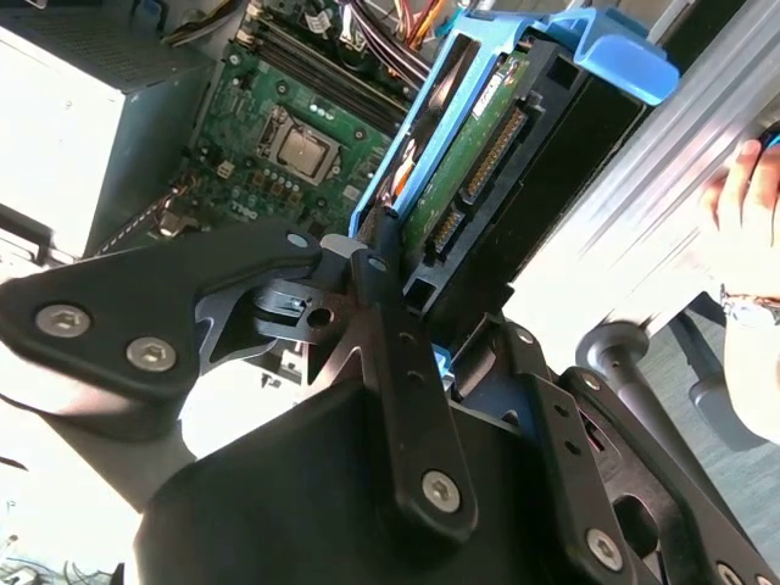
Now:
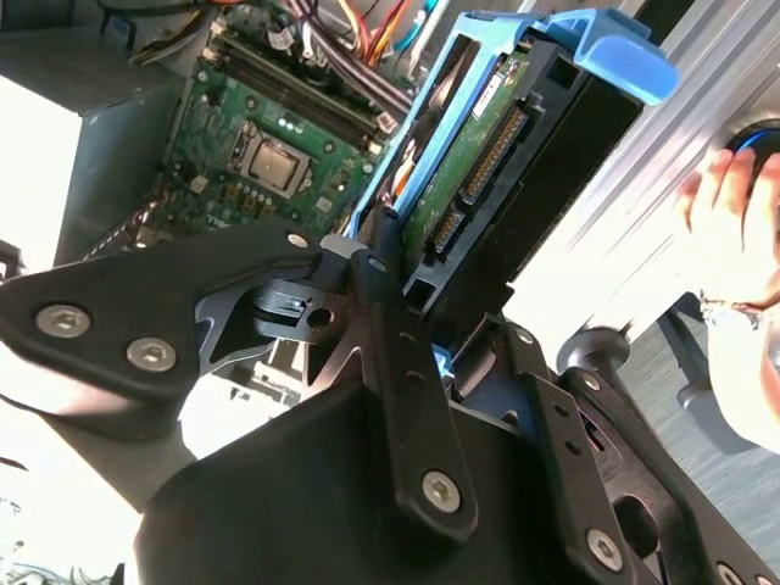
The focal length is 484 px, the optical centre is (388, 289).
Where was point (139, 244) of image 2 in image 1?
[163, 230]
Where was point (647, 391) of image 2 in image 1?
hidden
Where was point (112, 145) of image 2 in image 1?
[147, 126]
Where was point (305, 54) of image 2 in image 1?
[342, 38]
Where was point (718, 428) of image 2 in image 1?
[726, 424]
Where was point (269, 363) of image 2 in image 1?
[296, 352]
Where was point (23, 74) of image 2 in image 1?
[65, 50]
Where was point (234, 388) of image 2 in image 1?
[265, 374]
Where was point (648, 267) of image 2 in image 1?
[671, 261]
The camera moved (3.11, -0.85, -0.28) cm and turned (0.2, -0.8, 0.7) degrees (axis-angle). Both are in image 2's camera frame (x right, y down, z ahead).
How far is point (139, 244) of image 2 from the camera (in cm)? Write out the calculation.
Match in image 1: (163, 230)
Lens distortion: small
Corrected for the turn = (163, 230) rotated by (-0.2, 0.8, -0.7) degrees = (171, 235)
Disparity in x = 171 - 139 = 32 px
Pixels from centre = 171 - 388 = -217 px
Depth = (focal length * move right - pixels from centre * move ahead) / disparity = (484 * 3.11 - (-217) * (-0.28)) / 32 = (1505.24 - 60.76) / 32 = 1444.48 / 32 = 45.1 cm
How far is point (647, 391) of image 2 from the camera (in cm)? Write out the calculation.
Match in image 1: hidden, so can't triangulate
Depth: about 168.2 cm
